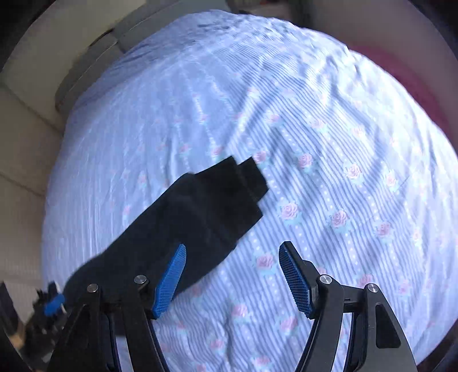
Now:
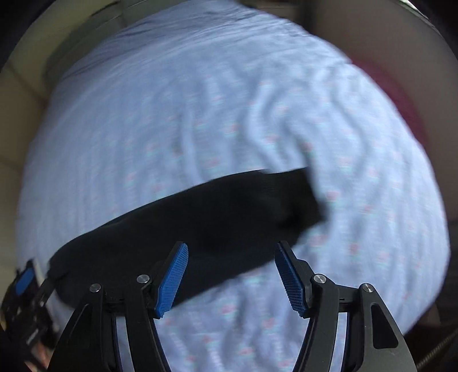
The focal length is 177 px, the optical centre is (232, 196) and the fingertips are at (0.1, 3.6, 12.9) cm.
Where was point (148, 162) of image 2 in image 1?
[142, 193]
